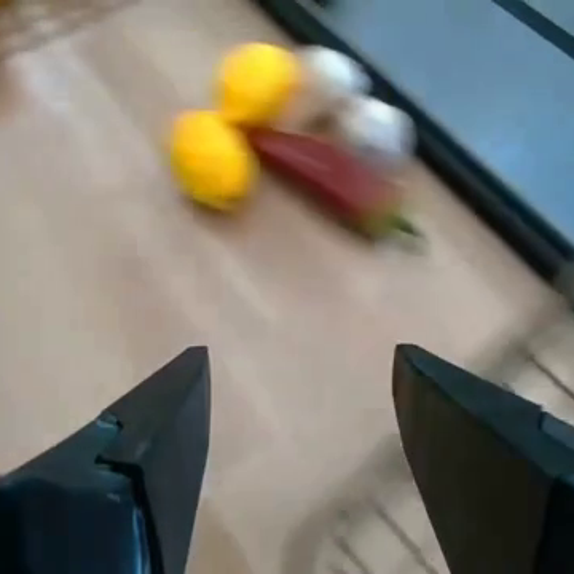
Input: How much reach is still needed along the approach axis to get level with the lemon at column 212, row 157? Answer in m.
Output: 0.234 meters
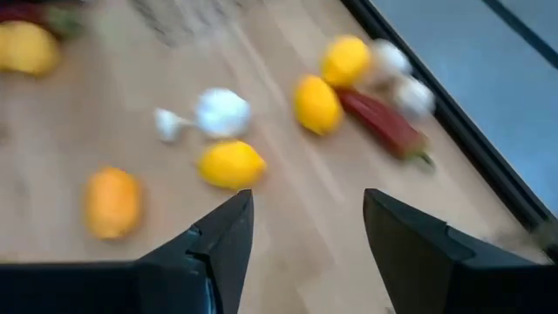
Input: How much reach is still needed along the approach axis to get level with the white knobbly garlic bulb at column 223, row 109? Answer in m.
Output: 0.209 meters
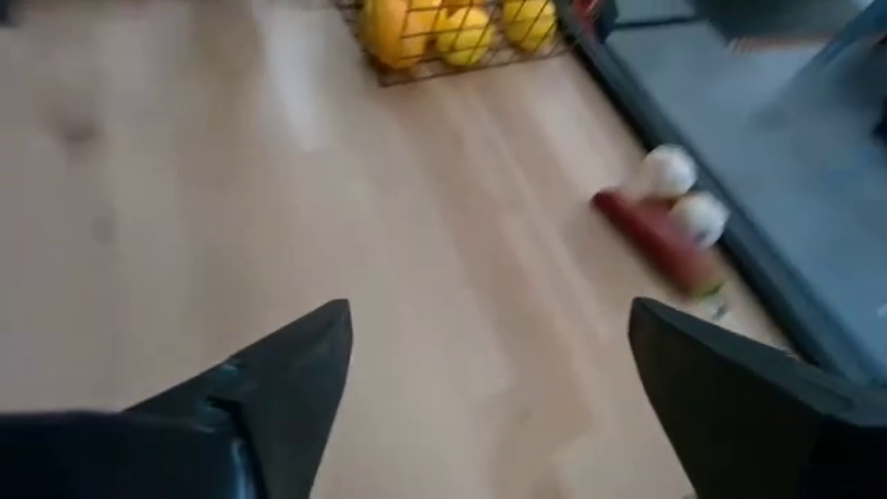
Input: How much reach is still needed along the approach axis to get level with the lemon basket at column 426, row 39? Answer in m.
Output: 0.380 meters
